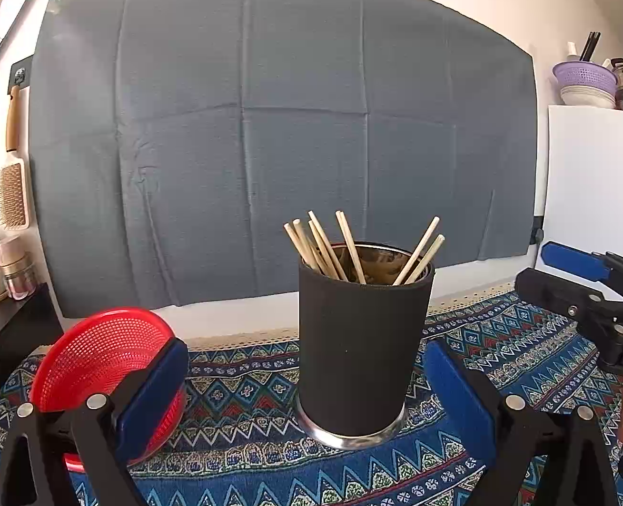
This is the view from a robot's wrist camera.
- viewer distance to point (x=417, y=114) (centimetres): 48
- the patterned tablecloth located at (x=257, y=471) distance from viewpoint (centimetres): 19
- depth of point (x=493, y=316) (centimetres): 43
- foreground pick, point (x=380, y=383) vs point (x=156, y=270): point (x=380, y=383)
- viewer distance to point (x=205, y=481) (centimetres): 18
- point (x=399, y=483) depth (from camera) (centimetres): 18
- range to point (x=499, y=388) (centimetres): 27
